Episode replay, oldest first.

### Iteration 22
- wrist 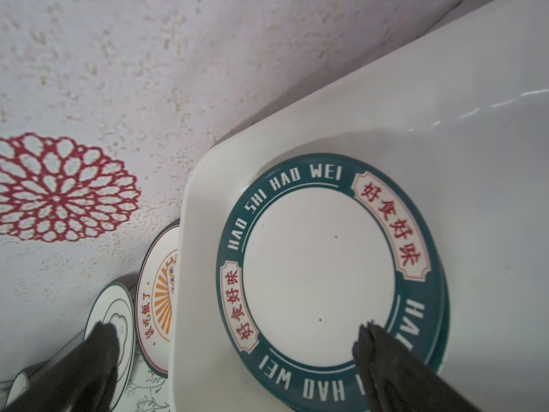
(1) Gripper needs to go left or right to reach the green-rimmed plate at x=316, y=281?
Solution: Right
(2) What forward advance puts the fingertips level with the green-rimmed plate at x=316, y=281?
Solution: ~0.095 m
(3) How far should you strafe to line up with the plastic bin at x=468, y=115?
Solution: Right by 0.165 m

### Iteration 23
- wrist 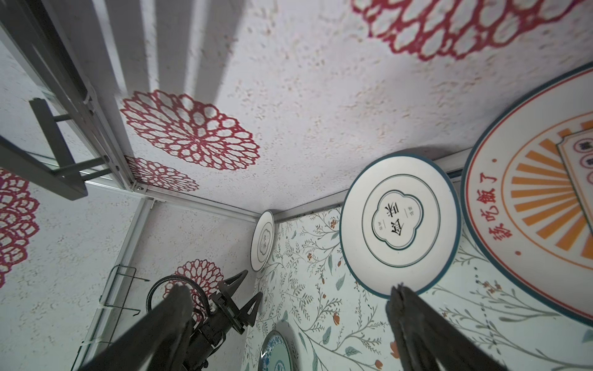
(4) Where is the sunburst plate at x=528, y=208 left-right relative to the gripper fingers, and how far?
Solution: Right by 0.203 m
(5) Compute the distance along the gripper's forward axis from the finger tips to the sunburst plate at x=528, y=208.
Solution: ~0.084 m
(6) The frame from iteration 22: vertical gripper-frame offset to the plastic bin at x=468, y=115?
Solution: Up by 0.055 m

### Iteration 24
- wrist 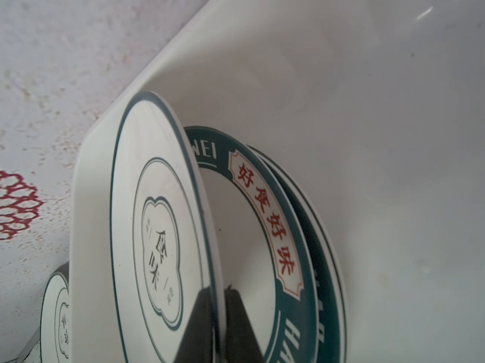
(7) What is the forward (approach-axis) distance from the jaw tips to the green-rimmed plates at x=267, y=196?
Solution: ~0.042 m
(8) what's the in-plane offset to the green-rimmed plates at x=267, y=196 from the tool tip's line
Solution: Right by 0.025 m and up by 0.018 m
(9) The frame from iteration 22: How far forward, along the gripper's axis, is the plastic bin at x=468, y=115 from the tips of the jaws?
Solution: ~0.123 m
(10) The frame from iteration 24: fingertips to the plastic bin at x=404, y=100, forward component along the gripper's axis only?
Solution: ~0.055 m
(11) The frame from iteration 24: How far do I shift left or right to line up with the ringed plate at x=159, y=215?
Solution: Left by 0.034 m
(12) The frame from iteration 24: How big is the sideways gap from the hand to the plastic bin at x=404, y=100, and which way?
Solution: Right by 0.089 m
